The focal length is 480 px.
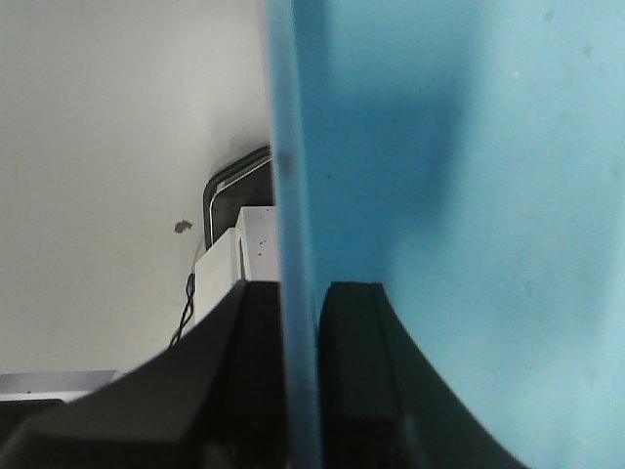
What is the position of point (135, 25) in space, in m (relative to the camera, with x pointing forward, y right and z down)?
(0.981, -0.336, -0.377)

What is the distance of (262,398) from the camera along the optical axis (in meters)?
0.080

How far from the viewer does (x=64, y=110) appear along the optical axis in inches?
36.92

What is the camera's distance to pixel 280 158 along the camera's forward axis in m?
0.104

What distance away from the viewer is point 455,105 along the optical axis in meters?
0.166

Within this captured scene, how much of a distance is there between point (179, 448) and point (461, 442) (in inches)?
1.46

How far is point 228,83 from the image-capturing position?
41.46 inches

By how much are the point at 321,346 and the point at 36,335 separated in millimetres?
1244

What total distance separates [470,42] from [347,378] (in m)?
0.125

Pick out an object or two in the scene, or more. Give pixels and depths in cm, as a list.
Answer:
- light sky-blue bin (459, 195): 17.0 cm

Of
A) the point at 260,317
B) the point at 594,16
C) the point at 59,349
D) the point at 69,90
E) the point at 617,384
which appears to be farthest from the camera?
the point at 59,349

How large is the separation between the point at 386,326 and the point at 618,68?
5.22 inches

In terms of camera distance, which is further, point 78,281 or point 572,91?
point 78,281

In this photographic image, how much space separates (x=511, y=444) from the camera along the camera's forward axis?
192 mm

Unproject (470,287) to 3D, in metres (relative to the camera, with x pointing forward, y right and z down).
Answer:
(0.174, 0.061, 0.027)

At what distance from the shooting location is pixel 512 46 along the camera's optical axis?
0.529 feet

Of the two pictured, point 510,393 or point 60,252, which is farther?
point 60,252

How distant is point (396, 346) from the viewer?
9.0cm
